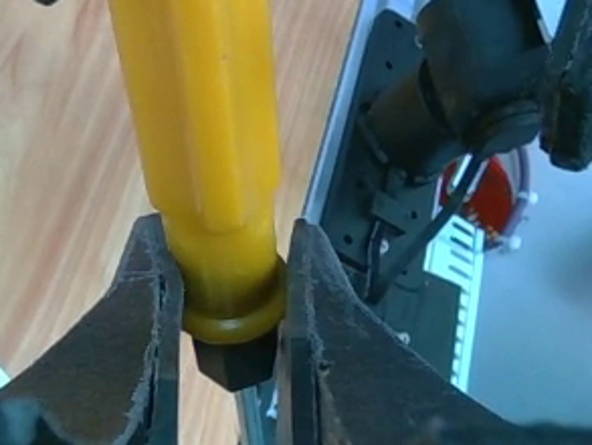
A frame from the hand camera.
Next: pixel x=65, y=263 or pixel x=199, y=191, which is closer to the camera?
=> pixel x=199, y=191
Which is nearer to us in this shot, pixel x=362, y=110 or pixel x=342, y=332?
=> pixel x=342, y=332
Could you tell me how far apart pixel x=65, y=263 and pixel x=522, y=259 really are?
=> 12.4 inches
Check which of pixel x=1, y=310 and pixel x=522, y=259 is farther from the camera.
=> pixel x=522, y=259
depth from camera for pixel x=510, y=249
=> 23.5 inches
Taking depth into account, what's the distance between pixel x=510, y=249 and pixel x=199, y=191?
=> 20.3 inches
